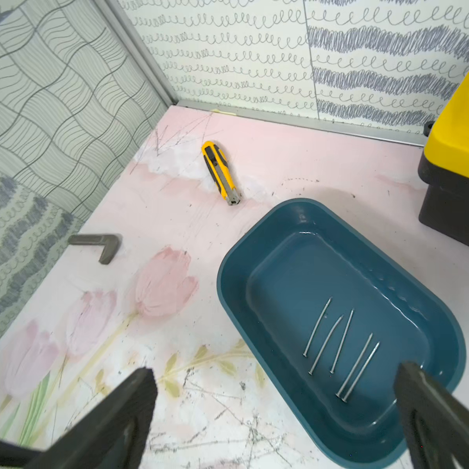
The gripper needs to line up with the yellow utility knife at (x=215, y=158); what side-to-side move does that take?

My estimate is 108 millimeters left.

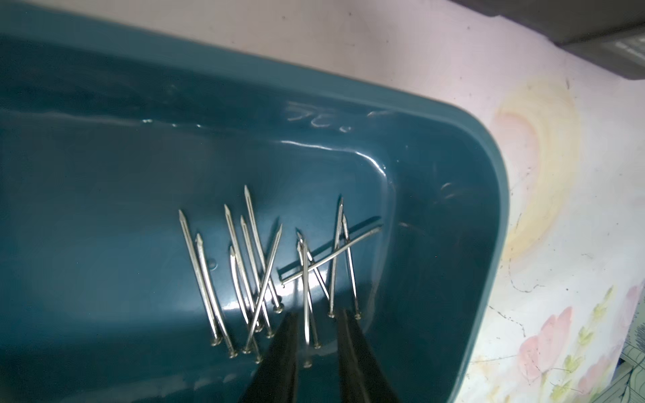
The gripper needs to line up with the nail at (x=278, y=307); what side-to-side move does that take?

My estimate is 23 millimeters left.

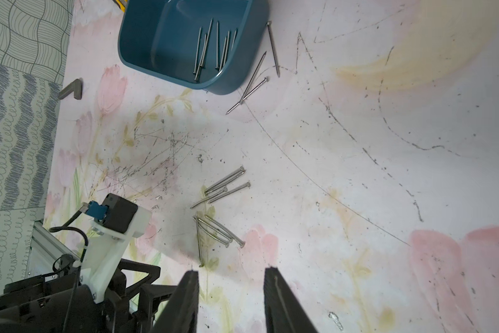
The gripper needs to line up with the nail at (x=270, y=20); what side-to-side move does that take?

My estimate is 54 millimeters right.

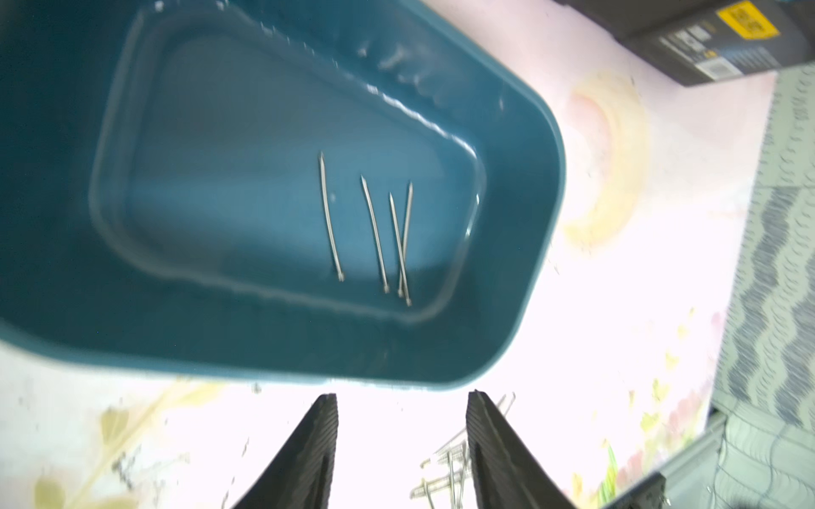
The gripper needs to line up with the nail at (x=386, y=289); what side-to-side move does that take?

My estimate is 11 millimeters left.

